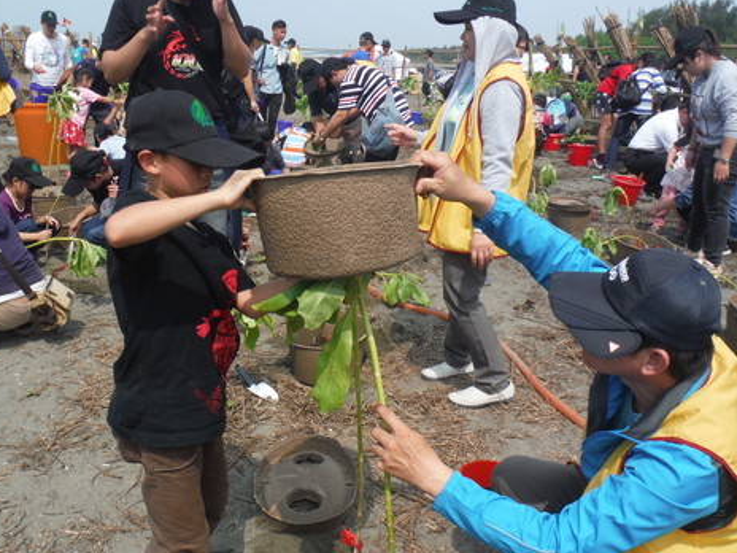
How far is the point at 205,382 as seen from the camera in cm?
179

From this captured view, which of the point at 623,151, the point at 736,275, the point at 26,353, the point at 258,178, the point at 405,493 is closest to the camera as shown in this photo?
the point at 258,178

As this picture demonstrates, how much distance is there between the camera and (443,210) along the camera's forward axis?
3.16 m

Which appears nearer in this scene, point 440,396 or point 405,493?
point 405,493

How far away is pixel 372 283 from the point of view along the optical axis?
5173 mm

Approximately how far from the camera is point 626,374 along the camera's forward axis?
1.63 meters

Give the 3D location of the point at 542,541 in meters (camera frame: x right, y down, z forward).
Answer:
(0.45, 0.69, 1.54)

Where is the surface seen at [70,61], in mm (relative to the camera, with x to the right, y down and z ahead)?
(-4234, -3051, 8516)

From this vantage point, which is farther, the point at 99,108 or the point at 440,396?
the point at 99,108

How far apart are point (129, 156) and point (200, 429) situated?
1557mm

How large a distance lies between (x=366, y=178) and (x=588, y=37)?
17390 millimetres

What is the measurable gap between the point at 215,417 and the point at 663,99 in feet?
33.5

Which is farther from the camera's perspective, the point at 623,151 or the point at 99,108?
the point at 623,151

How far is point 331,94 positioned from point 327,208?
6.78m

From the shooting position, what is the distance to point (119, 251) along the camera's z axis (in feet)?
5.22

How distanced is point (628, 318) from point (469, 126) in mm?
1772

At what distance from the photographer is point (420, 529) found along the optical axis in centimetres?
262

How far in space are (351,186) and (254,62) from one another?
8.48 meters

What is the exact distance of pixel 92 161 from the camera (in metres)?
5.26

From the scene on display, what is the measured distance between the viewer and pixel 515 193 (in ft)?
10.3

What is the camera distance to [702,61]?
544 cm

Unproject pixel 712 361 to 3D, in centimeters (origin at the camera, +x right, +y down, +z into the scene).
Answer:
(91, 23, 161)

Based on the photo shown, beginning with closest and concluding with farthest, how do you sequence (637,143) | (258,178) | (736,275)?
(258,178) → (736,275) → (637,143)
